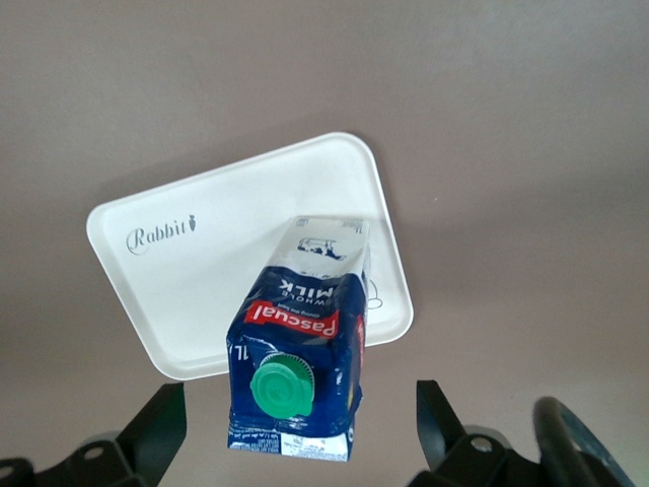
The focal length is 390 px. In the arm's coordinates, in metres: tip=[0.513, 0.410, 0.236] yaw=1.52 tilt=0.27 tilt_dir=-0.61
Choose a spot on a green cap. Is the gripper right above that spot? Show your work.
Green cap: at (282, 380)
Spot straight below the gripper: (331, 279)
Offset right in the image ~ -0.015 m
Offset up in the image ~ -0.020 m
Image right, in the arm's axes = (cos(yaw), sin(yaw)) = (cos(1.52), sin(1.52)) = (0.051, 0.999)
Image up, in the arm's axes = (-sin(yaw), cos(yaw)) = (-0.999, 0.051)
Move = offset right * image right + offset up * image up = -0.015 * (0.051, 0.999) + (-0.020) * (-0.999, 0.051) = (0.019, -0.016) m
New position = tip + move = (0.513, 0.410) + (0.019, -0.016) = (0.532, 0.394) m
Length of the move = sqrt(0.019**2 + (-0.016)**2) = 0.025 m
Lined up (within 0.02 m)? 0.025 >= 0.02, so no
